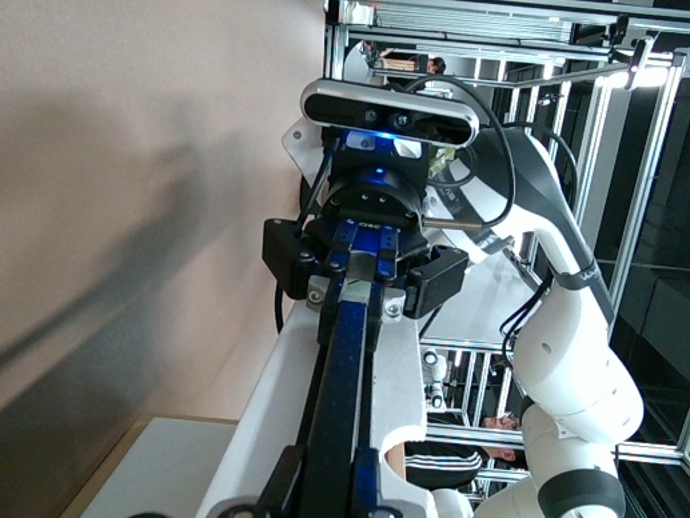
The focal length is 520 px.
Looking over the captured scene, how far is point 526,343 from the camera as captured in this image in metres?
0.598

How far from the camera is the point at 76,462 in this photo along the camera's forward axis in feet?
1.082

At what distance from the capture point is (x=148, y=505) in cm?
32.4

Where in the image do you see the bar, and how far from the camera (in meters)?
(349, 354), 0.189 meters

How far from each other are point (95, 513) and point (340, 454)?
253mm

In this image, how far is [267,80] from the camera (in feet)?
2.519

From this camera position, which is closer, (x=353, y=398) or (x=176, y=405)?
(x=353, y=398)

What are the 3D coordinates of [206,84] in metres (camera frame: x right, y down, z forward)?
(-0.135, -0.170, 0.515)

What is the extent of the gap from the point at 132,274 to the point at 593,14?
1.303 meters

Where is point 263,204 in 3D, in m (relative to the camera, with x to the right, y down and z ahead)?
(-0.126, -0.084, 0.817)

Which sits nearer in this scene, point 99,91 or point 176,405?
point 99,91

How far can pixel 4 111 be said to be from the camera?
247 mm

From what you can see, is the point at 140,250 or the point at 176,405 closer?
the point at 140,250

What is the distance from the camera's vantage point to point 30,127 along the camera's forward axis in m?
0.264

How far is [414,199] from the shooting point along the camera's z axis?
334 mm

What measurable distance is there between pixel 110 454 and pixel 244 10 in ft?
1.649

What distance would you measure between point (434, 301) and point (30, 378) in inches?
8.88

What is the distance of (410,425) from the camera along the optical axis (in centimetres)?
20.5
